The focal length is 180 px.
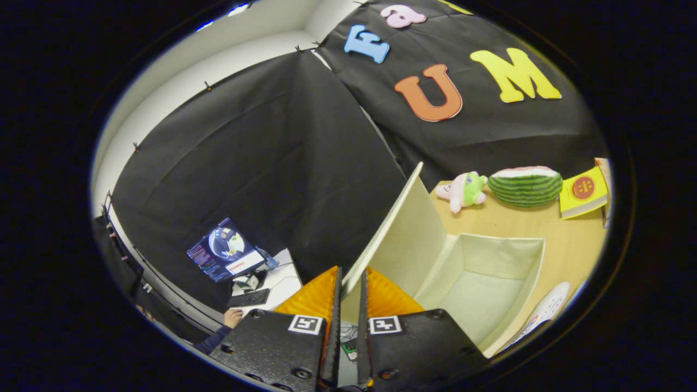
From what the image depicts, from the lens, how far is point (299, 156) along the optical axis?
96.2 centimetres

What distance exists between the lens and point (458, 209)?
0.606 m

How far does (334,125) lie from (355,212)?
2.033ft

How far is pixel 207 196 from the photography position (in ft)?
2.630

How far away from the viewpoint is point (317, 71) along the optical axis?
87.4 centimetres

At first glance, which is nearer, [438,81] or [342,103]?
[438,81]

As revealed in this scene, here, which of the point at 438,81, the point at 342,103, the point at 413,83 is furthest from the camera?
the point at 342,103

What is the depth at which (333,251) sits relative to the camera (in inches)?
43.98

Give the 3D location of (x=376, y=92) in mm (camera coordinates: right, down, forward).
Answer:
(139, -795, 912)

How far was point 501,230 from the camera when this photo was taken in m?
0.432

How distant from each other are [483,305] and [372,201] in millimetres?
912

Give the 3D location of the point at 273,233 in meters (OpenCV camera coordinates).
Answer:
(-0.500, 0.218, 1.008)

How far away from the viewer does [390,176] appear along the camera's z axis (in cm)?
110.2

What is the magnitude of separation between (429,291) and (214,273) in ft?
3.698

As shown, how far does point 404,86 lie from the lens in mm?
756

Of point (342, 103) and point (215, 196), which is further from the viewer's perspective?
point (342, 103)

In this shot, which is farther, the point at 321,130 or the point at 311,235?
the point at 311,235

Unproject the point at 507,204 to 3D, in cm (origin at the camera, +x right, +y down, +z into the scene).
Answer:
(57.7, 0.9, 48.9)

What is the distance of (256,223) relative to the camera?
957mm

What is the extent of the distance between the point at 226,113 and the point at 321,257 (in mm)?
1216

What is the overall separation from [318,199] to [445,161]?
776mm

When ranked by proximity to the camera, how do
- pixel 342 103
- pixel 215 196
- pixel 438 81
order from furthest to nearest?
pixel 342 103
pixel 215 196
pixel 438 81

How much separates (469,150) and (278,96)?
44.78 inches
